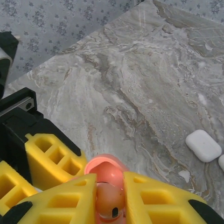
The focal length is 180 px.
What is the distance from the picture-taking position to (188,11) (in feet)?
2.06

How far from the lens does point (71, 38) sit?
0.68m

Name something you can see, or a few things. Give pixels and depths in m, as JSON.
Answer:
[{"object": "salmon-red earbud", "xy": [109, 201], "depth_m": 0.082}, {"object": "open lid", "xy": [105, 167], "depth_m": 0.102}]

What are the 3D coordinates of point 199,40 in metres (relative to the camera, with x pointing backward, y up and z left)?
(-0.522, 0.205, -0.250)

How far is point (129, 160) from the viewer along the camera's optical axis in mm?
366

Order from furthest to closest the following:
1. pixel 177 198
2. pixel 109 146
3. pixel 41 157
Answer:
pixel 109 146 > pixel 41 157 > pixel 177 198

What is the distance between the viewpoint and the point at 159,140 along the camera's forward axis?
1.239 ft

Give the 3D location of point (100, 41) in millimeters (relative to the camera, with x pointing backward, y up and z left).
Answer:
(-603, 233, 40)

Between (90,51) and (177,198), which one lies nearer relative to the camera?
(177,198)

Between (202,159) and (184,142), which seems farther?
(184,142)

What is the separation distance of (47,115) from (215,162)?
0.39 metres

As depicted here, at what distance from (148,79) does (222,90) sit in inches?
6.77

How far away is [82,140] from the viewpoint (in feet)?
1.35

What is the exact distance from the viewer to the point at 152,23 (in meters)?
0.61

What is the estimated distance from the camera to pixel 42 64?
59.0 cm

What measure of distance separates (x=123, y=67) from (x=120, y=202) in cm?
46.2

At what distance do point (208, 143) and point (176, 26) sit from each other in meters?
0.41

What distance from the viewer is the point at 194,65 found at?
18.55 inches
